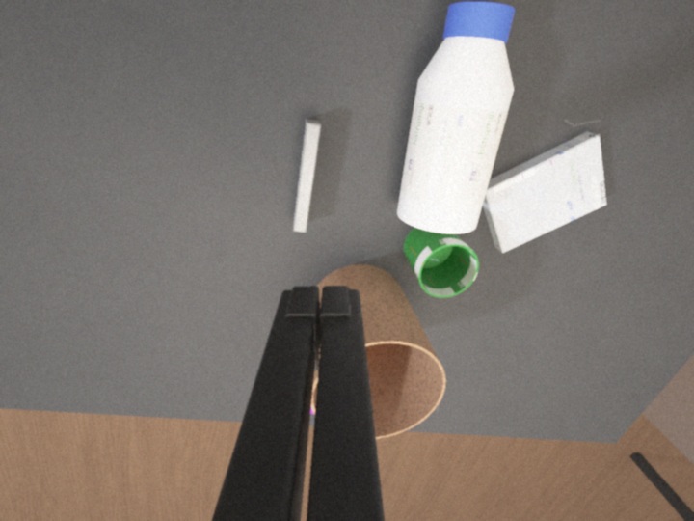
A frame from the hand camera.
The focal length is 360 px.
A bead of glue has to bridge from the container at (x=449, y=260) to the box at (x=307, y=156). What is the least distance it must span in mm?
70 millimeters
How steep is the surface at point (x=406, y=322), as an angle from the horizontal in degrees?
89°
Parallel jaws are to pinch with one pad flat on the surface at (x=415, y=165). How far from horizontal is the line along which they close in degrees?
23°
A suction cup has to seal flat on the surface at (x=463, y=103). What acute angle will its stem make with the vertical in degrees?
21°
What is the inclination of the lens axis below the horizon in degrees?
61°
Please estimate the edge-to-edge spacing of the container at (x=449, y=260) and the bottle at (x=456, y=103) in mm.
10 millimeters
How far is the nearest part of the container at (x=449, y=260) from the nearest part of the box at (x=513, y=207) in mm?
25 millimeters
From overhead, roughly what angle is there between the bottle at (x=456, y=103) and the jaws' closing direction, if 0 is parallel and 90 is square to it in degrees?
85°
